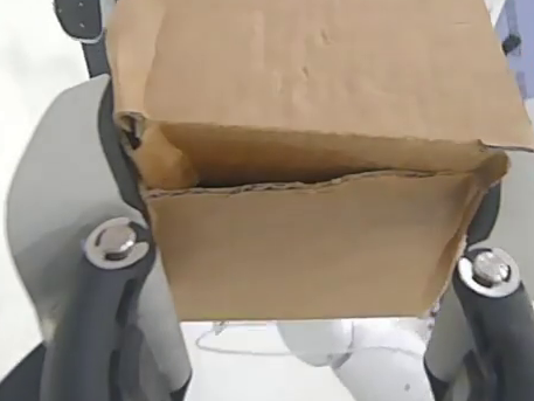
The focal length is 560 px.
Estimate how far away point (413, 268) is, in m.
0.126
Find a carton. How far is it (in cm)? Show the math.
Pixel: (311, 69)
Endpoints: (113, 114), (525, 110)
Size in pixels = √((525 − 113)² + (114 − 110)²) = 412 px
Actual size ≈ 7.4 cm
Distance from the camera = focal length × actual size ÷ size in pixels = 560 × 7.4 ÷ 412 = 10.1 cm
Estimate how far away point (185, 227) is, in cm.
10.9
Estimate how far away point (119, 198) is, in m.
0.090
